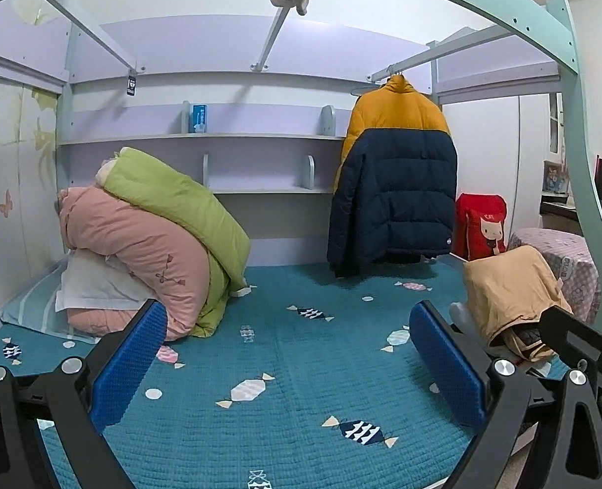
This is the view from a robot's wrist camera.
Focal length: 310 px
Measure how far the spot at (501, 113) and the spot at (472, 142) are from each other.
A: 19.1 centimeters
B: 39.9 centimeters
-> B
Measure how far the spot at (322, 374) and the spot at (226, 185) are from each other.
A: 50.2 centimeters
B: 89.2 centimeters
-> B
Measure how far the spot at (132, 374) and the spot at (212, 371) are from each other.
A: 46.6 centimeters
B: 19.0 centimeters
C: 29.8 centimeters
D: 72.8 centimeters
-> D
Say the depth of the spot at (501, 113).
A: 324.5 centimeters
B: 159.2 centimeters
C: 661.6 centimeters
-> B
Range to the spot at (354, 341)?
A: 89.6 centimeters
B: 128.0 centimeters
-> A
